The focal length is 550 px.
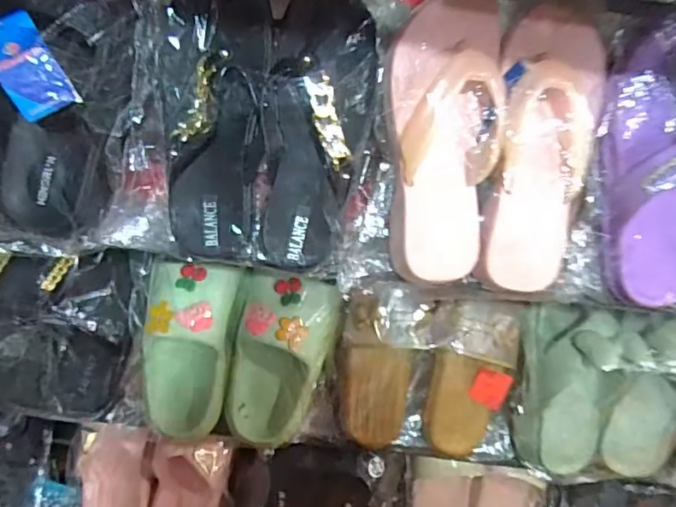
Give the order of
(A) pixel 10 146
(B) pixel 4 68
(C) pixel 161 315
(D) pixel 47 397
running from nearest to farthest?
(B) pixel 4 68, (A) pixel 10 146, (C) pixel 161 315, (D) pixel 47 397

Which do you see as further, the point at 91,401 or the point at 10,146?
the point at 91,401

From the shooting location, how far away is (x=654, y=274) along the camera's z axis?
48.3 cm

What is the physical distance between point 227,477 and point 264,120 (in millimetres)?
514

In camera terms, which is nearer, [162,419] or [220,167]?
[220,167]

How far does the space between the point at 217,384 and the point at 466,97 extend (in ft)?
1.28

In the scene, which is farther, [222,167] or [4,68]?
[222,167]

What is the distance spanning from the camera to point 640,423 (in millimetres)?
597

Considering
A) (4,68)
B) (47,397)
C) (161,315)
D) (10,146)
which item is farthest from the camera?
(47,397)

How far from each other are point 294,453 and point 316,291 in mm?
273

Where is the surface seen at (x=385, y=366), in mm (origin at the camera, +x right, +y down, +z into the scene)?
(54, 128, 620)

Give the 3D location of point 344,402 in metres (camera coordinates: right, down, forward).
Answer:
(0.008, 0.170, 0.629)

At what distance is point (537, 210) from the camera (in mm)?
474

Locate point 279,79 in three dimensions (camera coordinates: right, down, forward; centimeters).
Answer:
(-4.6, -13.9, 43.7)

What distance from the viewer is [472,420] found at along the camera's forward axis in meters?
0.62

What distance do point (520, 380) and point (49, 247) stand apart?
0.49 meters

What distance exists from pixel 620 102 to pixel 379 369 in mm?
366

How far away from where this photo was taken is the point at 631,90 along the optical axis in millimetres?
458

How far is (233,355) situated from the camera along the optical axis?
0.60 metres

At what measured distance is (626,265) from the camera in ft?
1.58

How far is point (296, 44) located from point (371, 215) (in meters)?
0.16

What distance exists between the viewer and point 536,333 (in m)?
0.59

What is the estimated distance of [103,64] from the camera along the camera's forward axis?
43.5cm
